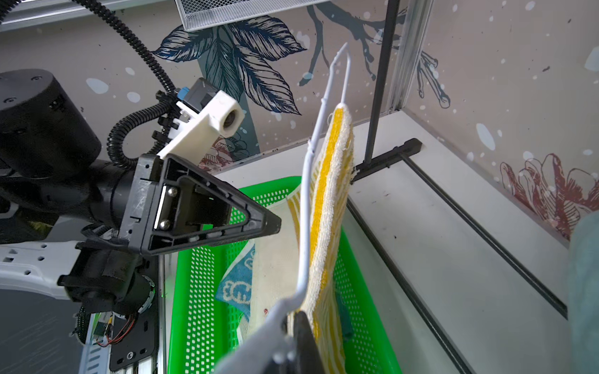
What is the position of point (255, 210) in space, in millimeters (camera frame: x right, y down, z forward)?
(-32, 16, 171)

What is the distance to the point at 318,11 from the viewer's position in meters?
0.534

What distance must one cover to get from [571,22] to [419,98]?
0.328 metres

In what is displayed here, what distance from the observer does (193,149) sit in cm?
21.1

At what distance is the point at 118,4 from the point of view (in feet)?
1.238

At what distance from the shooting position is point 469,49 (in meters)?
0.546

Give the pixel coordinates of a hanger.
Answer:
(303,234)

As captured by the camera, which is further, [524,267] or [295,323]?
[524,267]

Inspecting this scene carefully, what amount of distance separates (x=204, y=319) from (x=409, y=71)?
760 mm

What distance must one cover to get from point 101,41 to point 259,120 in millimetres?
352

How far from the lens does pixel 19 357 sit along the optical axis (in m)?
0.377

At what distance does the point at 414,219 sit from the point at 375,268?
136 mm

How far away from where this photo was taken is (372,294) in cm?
41.7

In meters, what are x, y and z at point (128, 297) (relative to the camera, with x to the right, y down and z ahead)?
(-0.279, 0.167, 0.376)

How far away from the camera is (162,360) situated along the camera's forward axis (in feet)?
1.222

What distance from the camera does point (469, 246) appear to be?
0.459 meters

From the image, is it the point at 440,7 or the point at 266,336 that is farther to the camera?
the point at 440,7

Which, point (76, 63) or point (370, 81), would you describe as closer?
point (76, 63)
